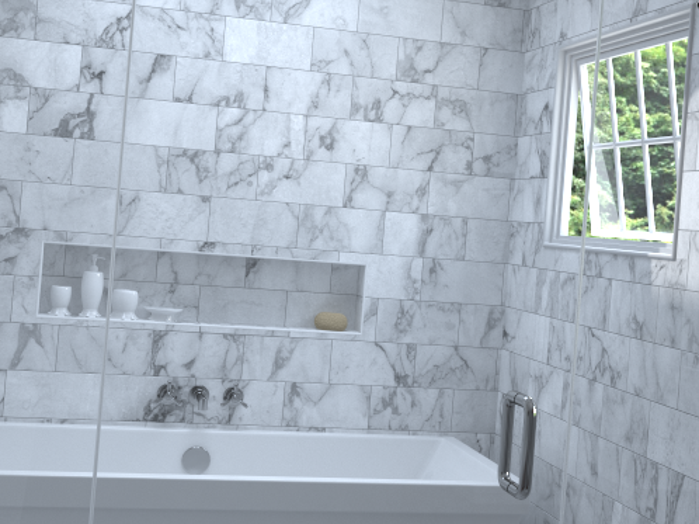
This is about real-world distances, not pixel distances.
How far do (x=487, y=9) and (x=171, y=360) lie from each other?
9.16ft

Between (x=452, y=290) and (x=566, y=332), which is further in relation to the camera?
(x=452, y=290)

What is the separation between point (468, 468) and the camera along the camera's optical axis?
19.0ft

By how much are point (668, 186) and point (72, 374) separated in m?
3.05

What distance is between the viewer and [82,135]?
6472mm

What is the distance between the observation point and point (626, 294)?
5.80 metres

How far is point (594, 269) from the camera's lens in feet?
19.8

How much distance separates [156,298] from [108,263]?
30cm

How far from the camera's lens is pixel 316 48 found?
6.86 metres

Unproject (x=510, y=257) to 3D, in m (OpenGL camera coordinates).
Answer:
(0.86, 0.02, -6.64)

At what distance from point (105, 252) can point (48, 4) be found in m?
1.45

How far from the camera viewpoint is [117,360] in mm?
6028

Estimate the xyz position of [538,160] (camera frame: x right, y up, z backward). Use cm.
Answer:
(103, 55, -670)

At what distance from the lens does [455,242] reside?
6.59 meters

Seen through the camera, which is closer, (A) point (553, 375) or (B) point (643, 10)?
(A) point (553, 375)

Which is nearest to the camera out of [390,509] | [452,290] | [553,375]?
[390,509]

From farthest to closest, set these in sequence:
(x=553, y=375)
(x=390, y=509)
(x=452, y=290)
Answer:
(x=452, y=290) → (x=553, y=375) → (x=390, y=509)

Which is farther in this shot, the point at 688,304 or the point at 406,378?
the point at 406,378

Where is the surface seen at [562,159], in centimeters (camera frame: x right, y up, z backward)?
(114, 55, -660)

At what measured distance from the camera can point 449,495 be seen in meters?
5.34

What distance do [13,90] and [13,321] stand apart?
4.16 feet

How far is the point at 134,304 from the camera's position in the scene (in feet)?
20.2

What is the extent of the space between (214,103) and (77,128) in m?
0.71
